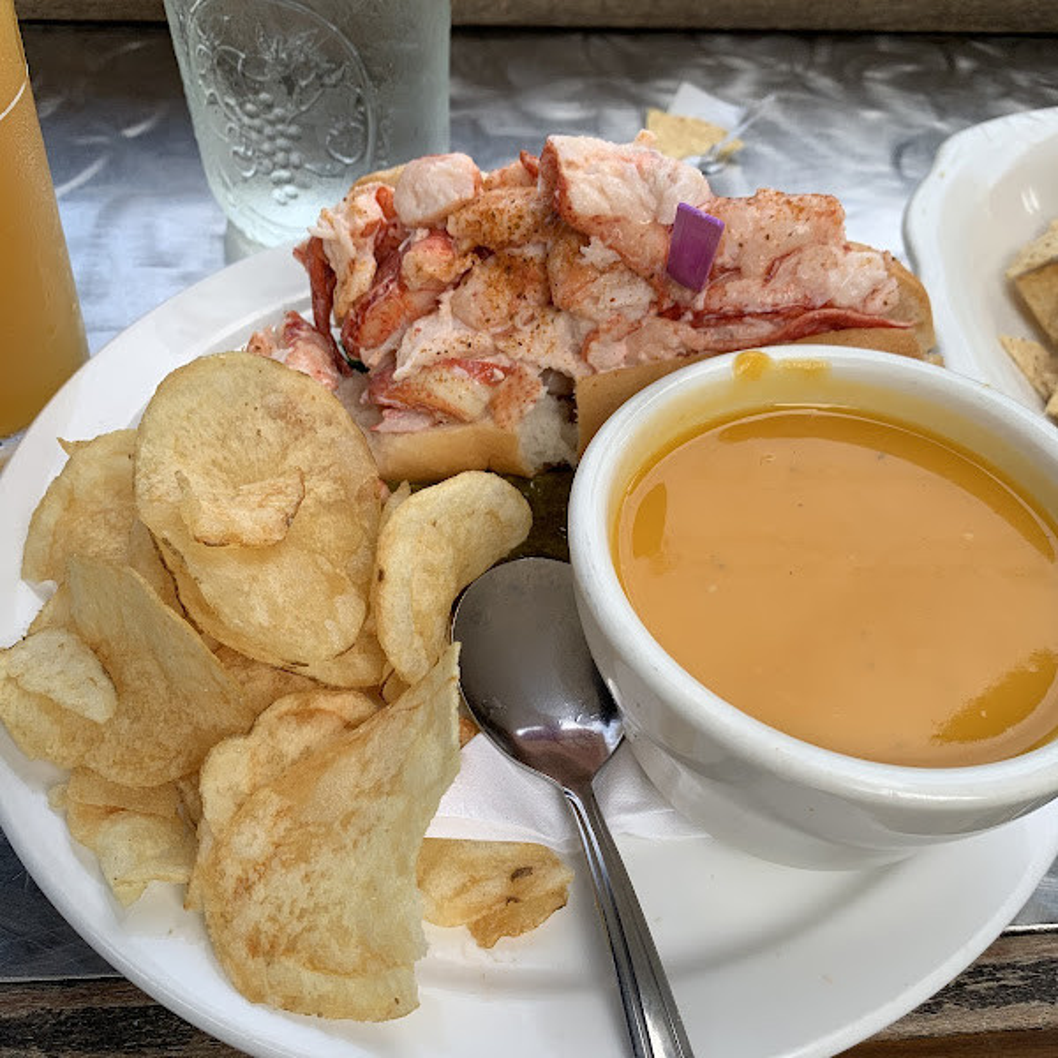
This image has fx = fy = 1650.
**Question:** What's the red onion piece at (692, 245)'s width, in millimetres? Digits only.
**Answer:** 11

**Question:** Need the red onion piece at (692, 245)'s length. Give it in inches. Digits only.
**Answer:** 0.7

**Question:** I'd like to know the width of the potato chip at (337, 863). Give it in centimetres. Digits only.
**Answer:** 4.1

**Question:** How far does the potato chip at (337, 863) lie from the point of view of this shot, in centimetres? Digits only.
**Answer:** 33.0

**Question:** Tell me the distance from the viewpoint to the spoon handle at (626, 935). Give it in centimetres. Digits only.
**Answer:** 32.7

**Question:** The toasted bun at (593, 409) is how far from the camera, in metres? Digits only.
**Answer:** 0.408

